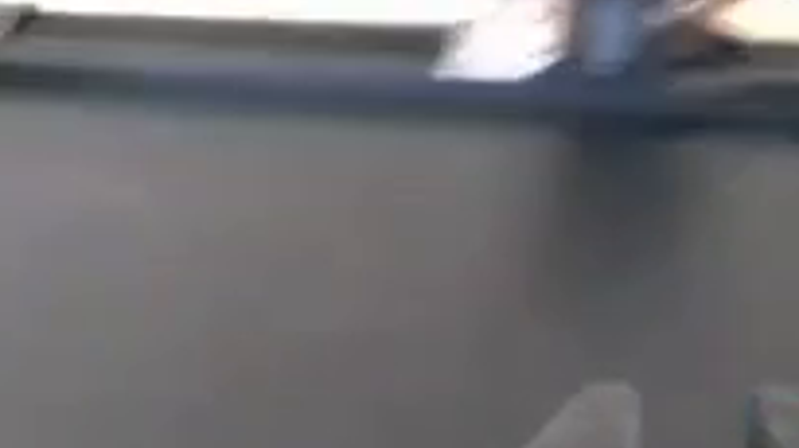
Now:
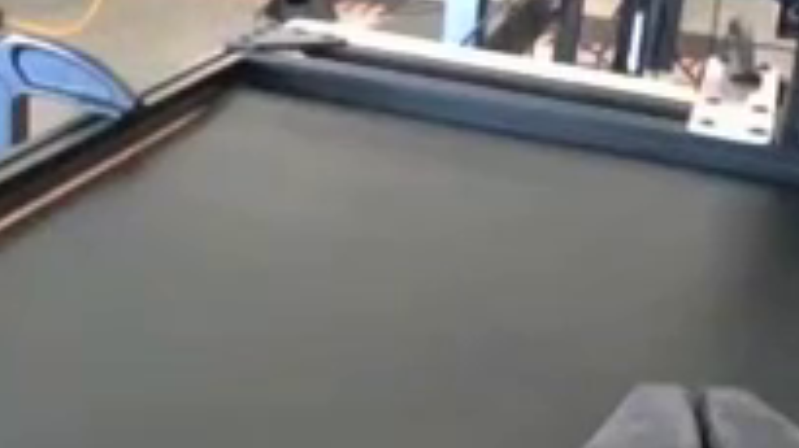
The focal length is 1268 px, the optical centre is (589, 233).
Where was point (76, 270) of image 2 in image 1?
out of view
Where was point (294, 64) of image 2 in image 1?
out of view
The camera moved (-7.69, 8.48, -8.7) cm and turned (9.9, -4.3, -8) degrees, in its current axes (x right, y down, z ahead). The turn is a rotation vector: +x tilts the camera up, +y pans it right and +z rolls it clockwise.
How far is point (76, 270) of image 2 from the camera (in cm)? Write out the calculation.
In image 1: out of view, so can't triangulate
Depth by eye ≈ 52.3 cm
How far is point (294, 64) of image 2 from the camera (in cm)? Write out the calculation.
In image 1: out of view, so can't triangulate
Depth by eye ≈ 79.8 cm
